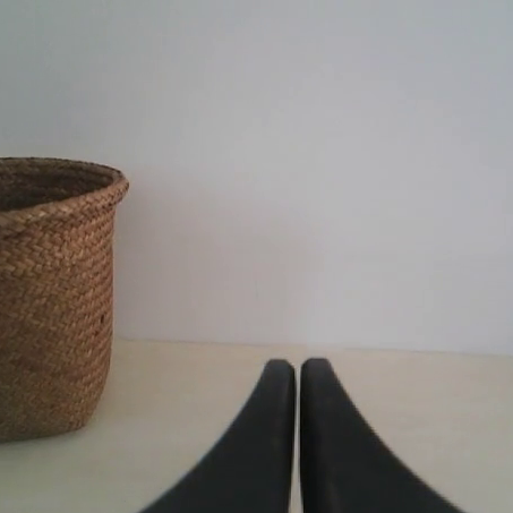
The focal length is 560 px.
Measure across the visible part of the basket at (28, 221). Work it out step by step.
True size ≈ 30.3 cm
Edge pixels: (36, 159), (36, 436)
Size in pixels = 436 - 159 = 277 px
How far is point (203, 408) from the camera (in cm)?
60.8
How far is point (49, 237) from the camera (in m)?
0.470
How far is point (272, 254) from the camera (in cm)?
70.0
